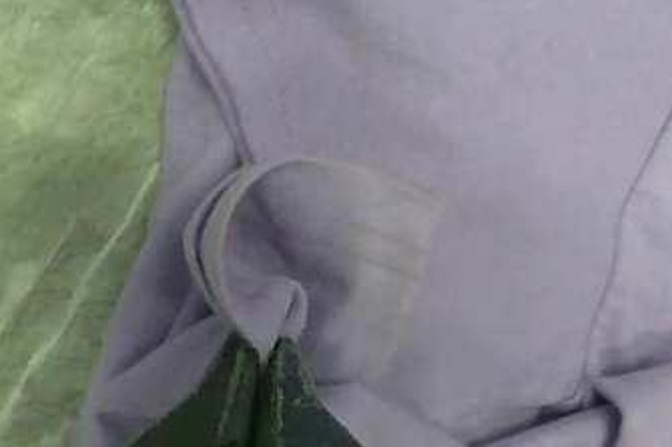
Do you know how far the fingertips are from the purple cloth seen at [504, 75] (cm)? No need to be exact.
about 11 cm

